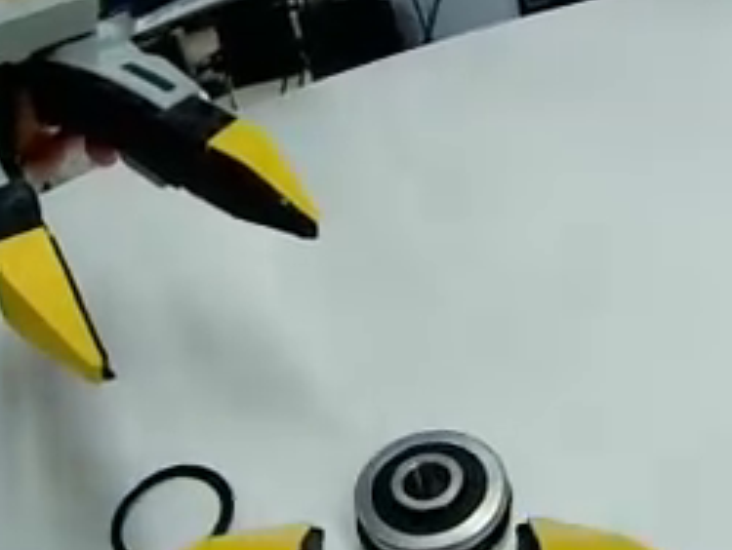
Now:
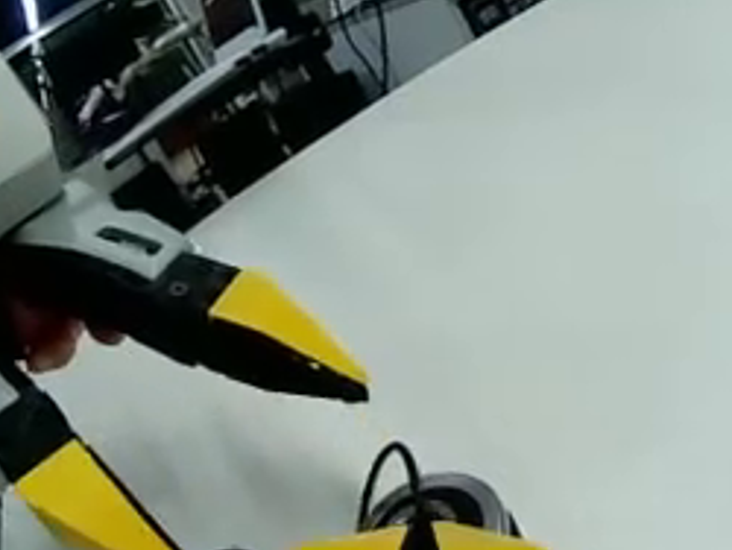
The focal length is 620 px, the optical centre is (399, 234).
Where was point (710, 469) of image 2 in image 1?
[655, 505]
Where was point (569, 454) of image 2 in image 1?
[532, 454]
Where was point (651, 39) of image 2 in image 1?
[699, 71]
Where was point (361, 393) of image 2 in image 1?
moved
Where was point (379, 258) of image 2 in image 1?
[388, 207]
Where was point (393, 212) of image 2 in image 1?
[411, 163]
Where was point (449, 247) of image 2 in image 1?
[459, 216]
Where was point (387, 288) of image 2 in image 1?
[391, 239]
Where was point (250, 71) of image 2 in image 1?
out of view
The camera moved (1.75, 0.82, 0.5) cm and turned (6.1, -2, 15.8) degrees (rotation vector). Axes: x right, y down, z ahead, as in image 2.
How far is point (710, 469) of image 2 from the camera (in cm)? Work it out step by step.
Same point in image 1: (655, 505)
Lens distortion: too large to triangulate
Depth by eye: about 13.3 cm
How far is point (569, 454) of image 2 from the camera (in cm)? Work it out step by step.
Same point in image 1: (532, 454)
Lens distortion: too large to triangulate
Depth by eye: about 16.1 cm
